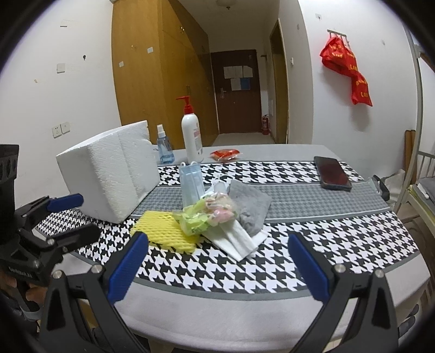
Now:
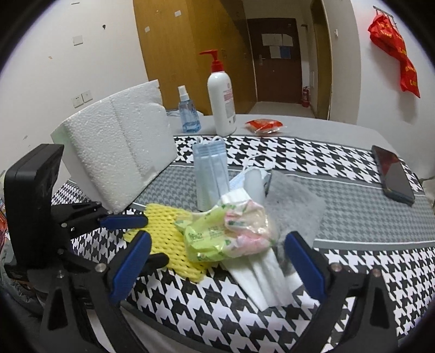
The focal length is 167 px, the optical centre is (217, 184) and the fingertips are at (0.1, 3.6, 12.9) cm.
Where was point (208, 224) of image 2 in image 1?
[196, 210]
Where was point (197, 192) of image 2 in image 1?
[182, 200]
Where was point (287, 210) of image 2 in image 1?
[244, 201]
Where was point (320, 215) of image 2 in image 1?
[267, 203]
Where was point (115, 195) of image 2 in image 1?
[119, 207]
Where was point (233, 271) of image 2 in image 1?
[214, 241]
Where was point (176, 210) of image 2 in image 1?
[168, 212]
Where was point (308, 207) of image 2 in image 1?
[258, 200]
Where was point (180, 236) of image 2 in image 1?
[175, 225]
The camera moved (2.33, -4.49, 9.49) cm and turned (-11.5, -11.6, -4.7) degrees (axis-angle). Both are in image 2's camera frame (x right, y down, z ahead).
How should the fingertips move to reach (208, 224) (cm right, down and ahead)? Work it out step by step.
Same point in image 1: (196, 210)
Lens distortion: small
Corrected for the turn = (196, 210) rotated by (11.5, 11.6, 4.7) degrees = (229, 176)
Disparity in y = 176 - 224 = -48 px
Pixels from centre = 176 - 184 = -8 px
Depth = (focal length × move down - pixels from centre × move ahead) / disparity = (167 × (-4.49) - (-8) × 9.49) / (-48) = (-749.83 - (-75.92)) / (-48) = -673.91 / (-48) = 14.0 cm
Right of the camera = (x - centre x) × depth / focal length = (208 - 217) × 14.0 / 167 = -0.8 cm
Down from the camera = (y - centre y) × depth / focal length = (224 - 184) × 14.0 / 167 = 3.4 cm
From the fingertips = (right, down, depth) - fingertips = (-0.8, 3.4, 14.0) - (0.1, 3.6, 12.9) = (-0.9, -0.2, 1.1) cm
Between the fingers? maybe
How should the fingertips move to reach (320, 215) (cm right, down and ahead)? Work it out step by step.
Same point in image 1: (267, 203)
Lens distortion: too large to triangulate
Depth ≈ 15.6 cm
Right of the camera ≈ 11.2 cm
Down from the camera ≈ 3.3 cm
From the fingertips = (right, down, depth) - fingertips = (11.2, 3.3, 15.6) - (0.1, 3.6, 12.9) = (11.1, -0.3, 2.7) cm
Between the fingers? no
